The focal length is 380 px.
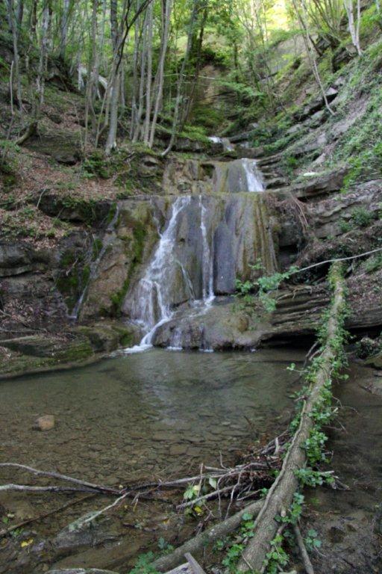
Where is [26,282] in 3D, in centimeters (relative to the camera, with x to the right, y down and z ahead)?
(-432, -11, 995)

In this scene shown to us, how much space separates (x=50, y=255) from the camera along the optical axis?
10438 millimetres

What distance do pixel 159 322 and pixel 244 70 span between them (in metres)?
21.2

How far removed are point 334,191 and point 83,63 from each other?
67.1 feet

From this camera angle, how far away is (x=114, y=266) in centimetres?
1102

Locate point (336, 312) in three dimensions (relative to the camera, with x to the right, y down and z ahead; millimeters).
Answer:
(2483, 428, 6484)

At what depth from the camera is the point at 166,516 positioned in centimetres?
289

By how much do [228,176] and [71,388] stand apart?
12838mm

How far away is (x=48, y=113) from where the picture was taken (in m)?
17.4

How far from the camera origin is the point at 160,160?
55.1 ft

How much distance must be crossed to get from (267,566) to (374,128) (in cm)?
1249

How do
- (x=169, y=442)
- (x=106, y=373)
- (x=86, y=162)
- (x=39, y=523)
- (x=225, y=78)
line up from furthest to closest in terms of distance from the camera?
1. (x=225, y=78)
2. (x=86, y=162)
3. (x=106, y=373)
4. (x=169, y=442)
5. (x=39, y=523)

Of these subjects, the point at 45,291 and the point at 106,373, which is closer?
the point at 106,373

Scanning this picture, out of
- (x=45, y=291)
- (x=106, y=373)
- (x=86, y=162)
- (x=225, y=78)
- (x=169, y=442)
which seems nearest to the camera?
(x=169, y=442)

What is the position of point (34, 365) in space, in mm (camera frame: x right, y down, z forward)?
(-3144, 1583, 7625)

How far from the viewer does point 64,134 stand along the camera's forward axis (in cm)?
1593

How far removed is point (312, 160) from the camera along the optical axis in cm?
1495

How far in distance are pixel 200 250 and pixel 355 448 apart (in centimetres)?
863

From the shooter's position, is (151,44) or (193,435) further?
(151,44)

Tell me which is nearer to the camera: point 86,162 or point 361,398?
point 361,398

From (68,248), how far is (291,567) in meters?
9.98

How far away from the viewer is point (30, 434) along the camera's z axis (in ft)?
15.0

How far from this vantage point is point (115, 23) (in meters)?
14.5
